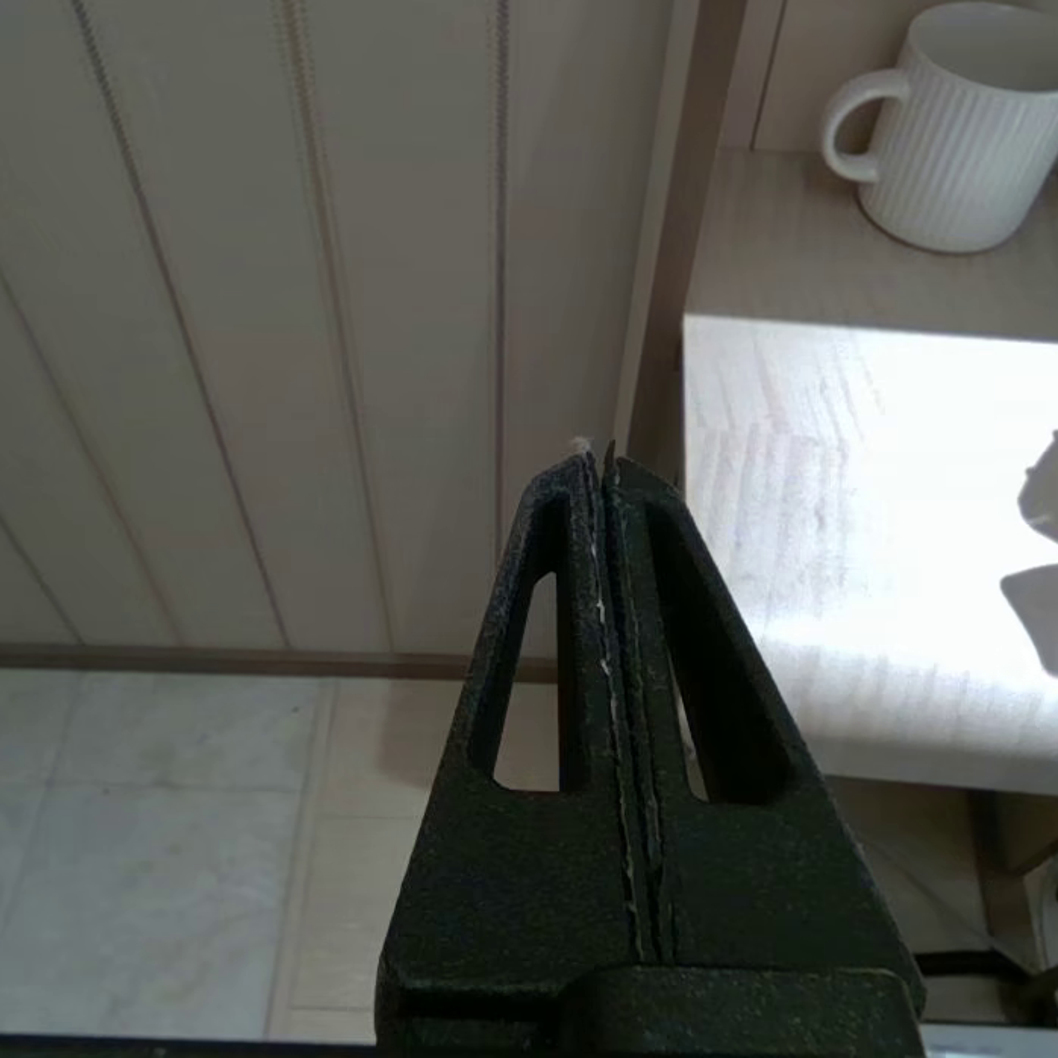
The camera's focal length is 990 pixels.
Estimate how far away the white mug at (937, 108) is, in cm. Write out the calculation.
True span ≈ 10.5 cm
Edges: (871, 73), (1050, 168)
Span in pixels = √((1050 - 871)² + (168 - 73)²) = 203 px
Distance from the camera = focal length · true span / span in pixels = 990 · 10.5 / 203 = 51.2 cm
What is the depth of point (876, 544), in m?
0.41
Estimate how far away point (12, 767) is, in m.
1.13
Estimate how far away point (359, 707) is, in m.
1.16
